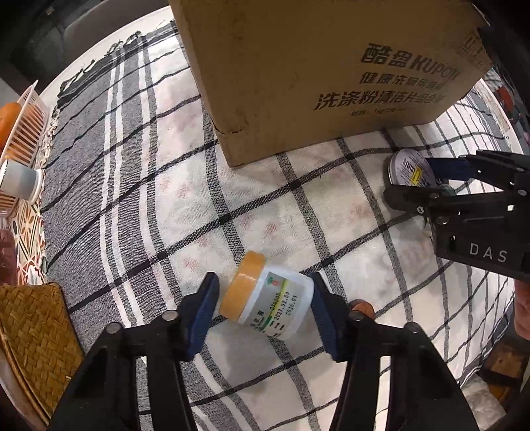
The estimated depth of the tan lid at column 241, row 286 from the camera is 9.1 cm.
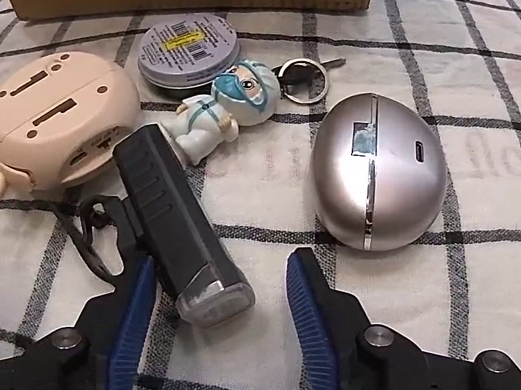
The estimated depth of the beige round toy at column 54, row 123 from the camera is 14.3 cm.
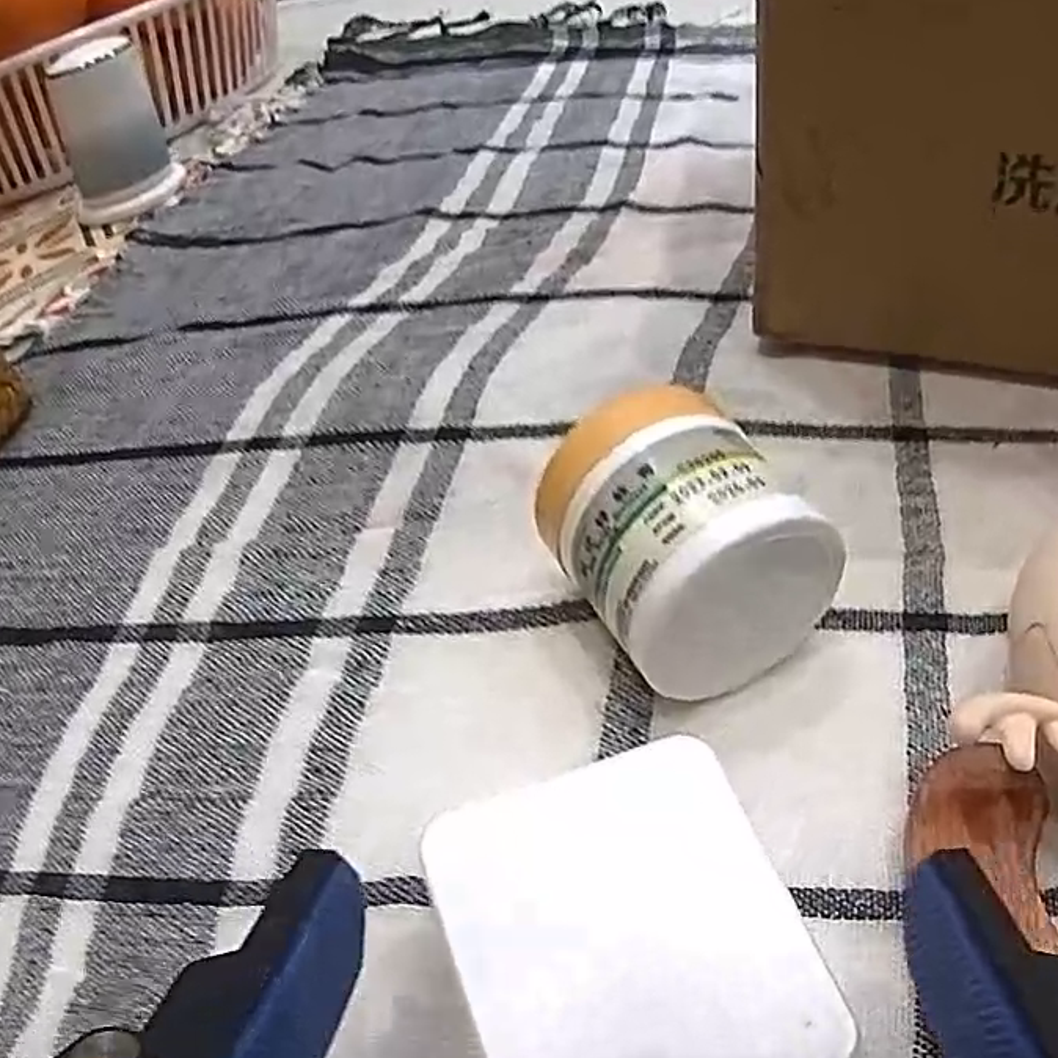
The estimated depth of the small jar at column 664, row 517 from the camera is 14.4 cm.
